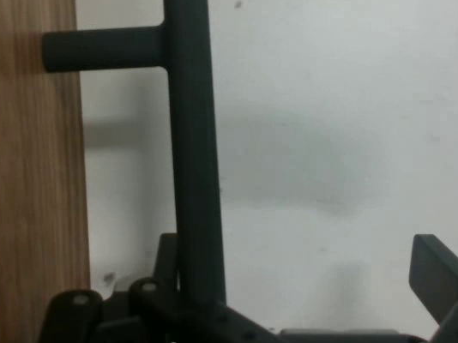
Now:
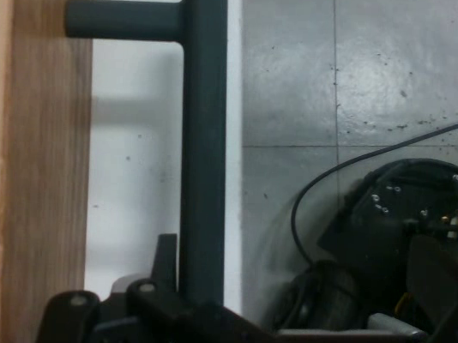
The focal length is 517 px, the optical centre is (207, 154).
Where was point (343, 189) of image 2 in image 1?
out of view
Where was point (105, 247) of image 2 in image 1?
out of view
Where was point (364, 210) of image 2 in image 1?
out of view
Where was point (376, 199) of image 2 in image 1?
out of view
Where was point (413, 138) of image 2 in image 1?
out of view
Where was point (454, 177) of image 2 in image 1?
out of view
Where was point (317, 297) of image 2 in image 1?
out of view
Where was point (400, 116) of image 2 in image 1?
out of view
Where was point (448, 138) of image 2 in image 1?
out of view
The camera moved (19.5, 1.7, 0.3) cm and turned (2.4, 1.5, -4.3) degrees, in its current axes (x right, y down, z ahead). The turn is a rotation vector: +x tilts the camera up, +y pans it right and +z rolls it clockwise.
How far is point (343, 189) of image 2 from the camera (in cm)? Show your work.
Match in image 1: out of view, so can't triangulate
Estimated depth ≈ 82.2 cm
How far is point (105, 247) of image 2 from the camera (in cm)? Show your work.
Match in image 1: out of view, so can't triangulate
Estimated depth ≈ 24.2 cm
